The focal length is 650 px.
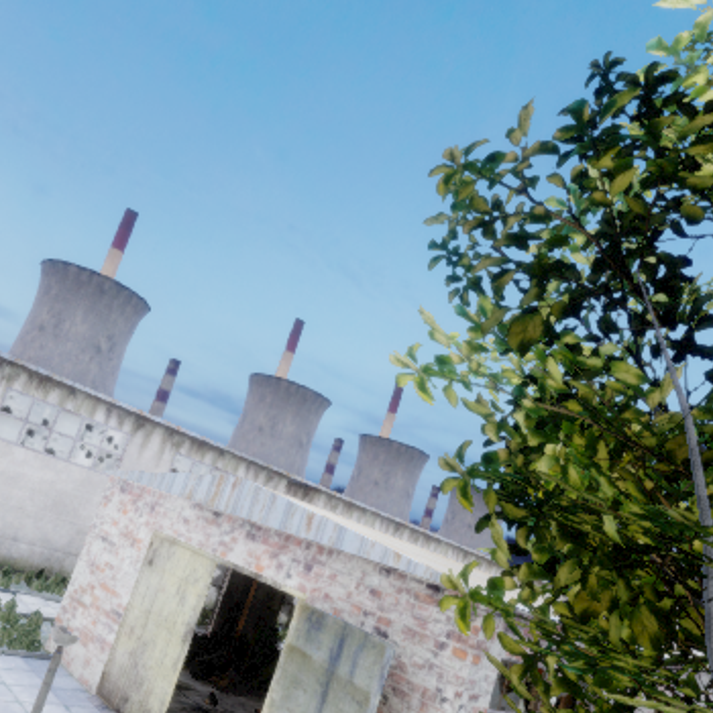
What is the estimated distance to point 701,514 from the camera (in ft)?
9.26

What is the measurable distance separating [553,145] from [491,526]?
2.00 m

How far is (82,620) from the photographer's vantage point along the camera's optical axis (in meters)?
15.6

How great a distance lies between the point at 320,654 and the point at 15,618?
41.0 feet

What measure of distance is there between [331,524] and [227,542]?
320 centimetres

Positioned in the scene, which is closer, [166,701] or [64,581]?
[166,701]

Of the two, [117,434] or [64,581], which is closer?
[64,581]

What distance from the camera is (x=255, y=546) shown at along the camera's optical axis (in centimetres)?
1241

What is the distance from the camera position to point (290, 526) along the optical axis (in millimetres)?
11647

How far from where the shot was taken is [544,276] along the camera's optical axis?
110 inches

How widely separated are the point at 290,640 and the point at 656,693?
30.8 ft

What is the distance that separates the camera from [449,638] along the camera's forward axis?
29.2 ft

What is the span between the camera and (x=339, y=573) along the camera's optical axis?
422 inches

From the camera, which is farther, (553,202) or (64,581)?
(64,581)

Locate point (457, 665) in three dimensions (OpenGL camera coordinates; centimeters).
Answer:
(138, -430, -864)

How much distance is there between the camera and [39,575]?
24.6 metres

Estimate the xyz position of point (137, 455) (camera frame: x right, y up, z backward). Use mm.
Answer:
(-9956, -4577, -28490)

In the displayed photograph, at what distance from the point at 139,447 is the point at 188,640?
17365mm

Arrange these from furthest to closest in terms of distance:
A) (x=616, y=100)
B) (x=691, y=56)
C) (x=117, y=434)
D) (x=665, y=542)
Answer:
(x=117, y=434) → (x=691, y=56) → (x=616, y=100) → (x=665, y=542)

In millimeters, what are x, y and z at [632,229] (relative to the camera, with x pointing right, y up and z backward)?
(1872, 827, -4780)

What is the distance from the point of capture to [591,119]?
237 inches

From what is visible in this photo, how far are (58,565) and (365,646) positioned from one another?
2145cm

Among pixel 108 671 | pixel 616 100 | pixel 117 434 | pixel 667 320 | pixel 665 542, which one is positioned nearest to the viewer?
pixel 665 542
